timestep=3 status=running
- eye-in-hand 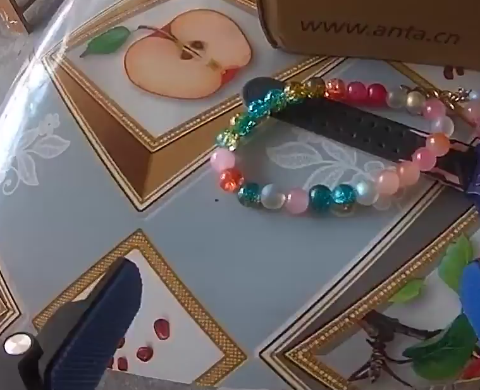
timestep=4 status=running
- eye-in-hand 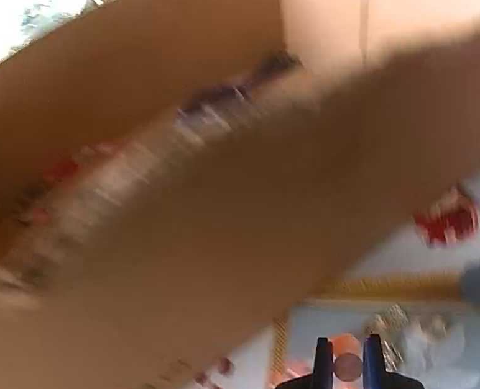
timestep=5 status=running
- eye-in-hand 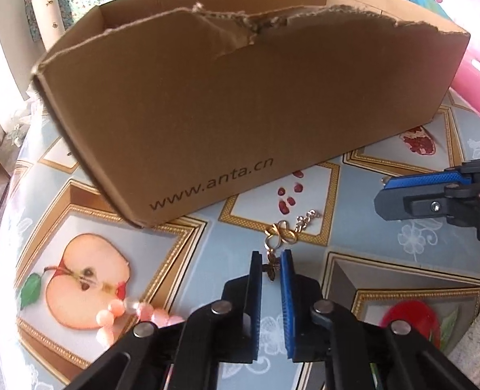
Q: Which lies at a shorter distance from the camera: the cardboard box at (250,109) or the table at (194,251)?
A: The cardboard box
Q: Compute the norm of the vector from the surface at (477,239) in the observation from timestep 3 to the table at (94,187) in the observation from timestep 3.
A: 168 mm
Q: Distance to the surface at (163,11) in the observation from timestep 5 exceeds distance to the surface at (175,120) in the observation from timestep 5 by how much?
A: 115 mm
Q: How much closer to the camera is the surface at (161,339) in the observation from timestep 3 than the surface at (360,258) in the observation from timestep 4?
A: 40 mm
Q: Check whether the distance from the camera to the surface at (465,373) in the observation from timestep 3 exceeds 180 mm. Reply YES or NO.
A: NO
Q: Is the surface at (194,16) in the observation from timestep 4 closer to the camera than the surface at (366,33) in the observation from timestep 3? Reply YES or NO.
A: NO
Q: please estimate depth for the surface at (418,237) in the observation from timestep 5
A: 134 mm
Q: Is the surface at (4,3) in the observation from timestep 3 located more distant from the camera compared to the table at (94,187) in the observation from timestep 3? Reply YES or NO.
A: YES
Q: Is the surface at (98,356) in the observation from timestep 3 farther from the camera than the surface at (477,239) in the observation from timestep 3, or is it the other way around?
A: The surface at (477,239) in the observation from timestep 3
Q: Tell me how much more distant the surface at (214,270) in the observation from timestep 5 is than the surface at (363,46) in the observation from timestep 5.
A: 35 mm
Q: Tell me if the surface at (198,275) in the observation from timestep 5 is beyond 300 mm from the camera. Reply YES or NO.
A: NO
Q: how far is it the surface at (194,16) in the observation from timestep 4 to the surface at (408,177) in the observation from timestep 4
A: 220 mm
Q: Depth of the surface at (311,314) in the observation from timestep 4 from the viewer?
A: 169 mm
